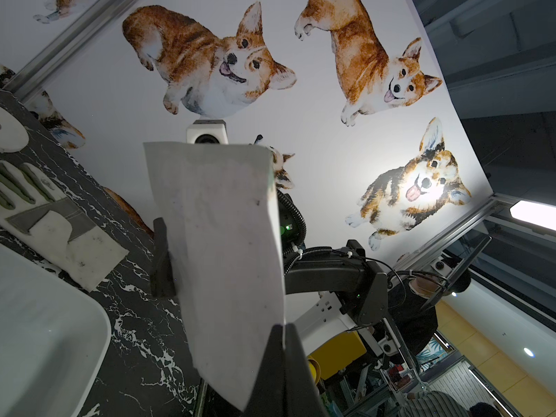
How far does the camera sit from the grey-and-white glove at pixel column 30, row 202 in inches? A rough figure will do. Approx. 16 inches
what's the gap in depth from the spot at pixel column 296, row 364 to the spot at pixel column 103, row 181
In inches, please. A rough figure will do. Approx. 23 inches
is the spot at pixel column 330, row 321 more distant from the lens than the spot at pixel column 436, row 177 No
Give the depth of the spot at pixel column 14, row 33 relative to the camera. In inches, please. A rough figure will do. Approx. 19 inches
